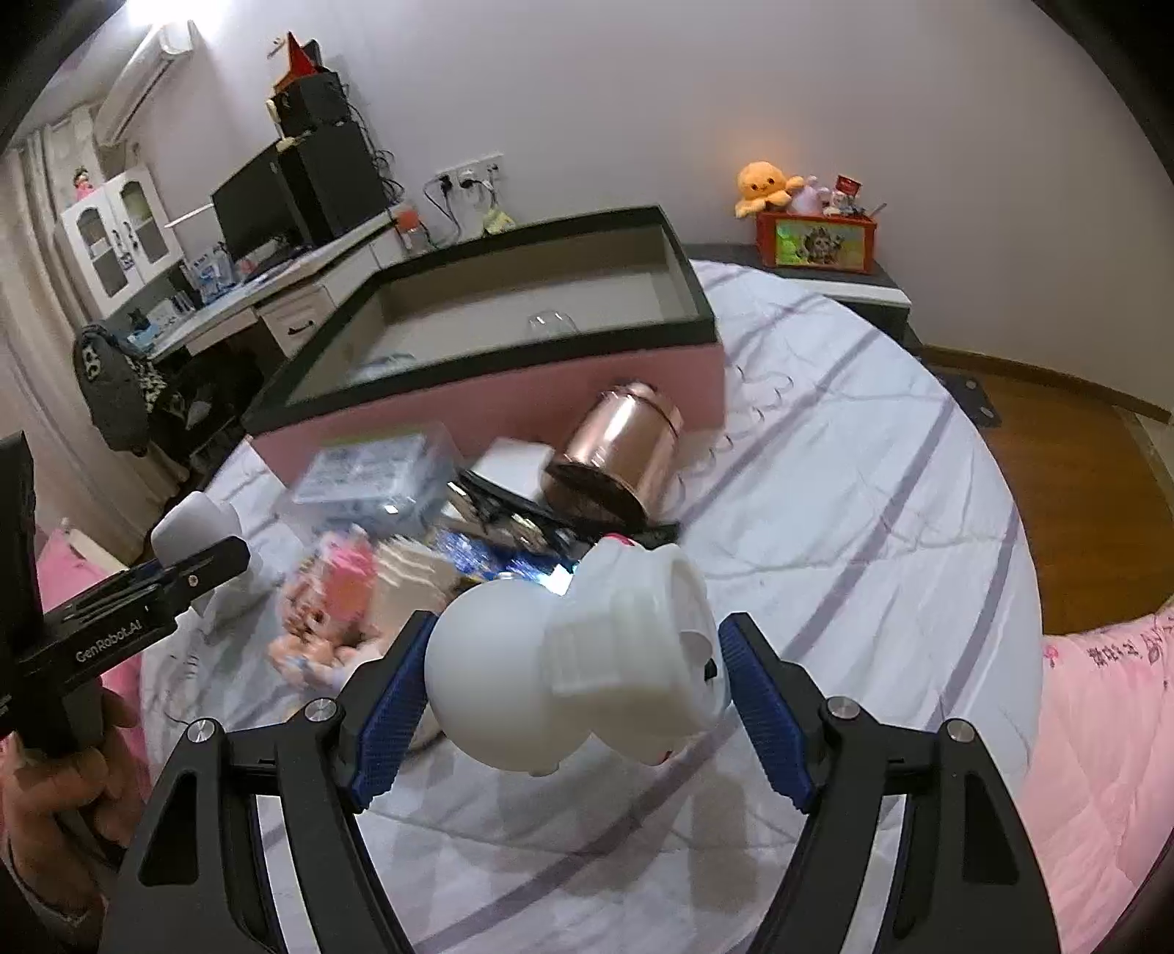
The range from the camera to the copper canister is 6.4 inches.
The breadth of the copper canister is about 1.6 inches.
